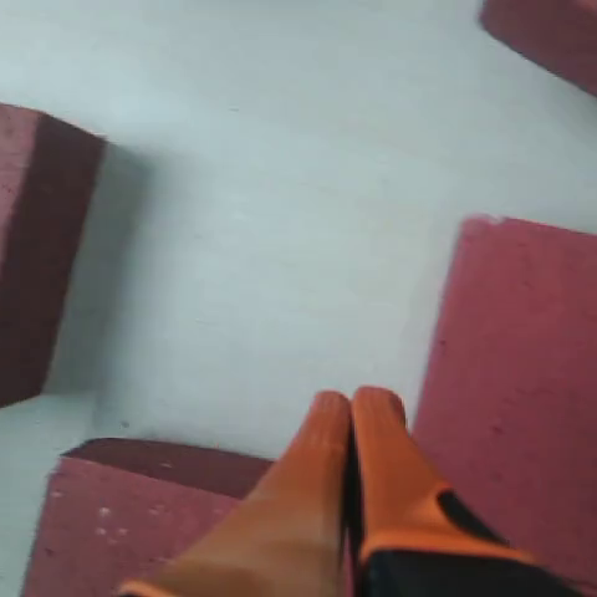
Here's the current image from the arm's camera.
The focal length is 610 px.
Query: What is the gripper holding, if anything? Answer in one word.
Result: Nothing
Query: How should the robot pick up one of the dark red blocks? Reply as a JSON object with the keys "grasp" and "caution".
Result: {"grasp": "close the fingers on two opposite sides of the block", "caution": "avoid bumping the neighbouring blocks"}
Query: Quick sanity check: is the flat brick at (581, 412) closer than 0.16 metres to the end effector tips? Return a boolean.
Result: True
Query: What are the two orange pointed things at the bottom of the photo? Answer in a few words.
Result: The gripper's fingers
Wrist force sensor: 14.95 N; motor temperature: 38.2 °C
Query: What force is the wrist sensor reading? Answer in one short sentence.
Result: The wrist force sensor reads 14.95 N.
